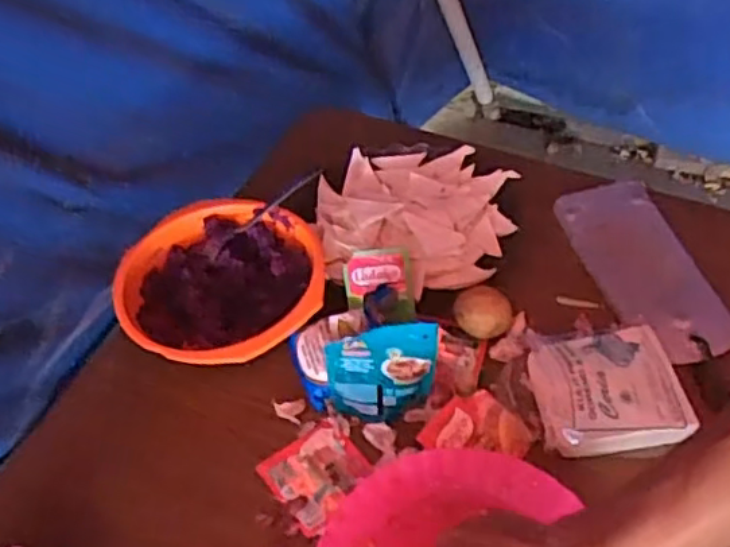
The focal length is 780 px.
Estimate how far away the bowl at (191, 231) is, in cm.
76.1
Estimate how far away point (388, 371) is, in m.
0.647
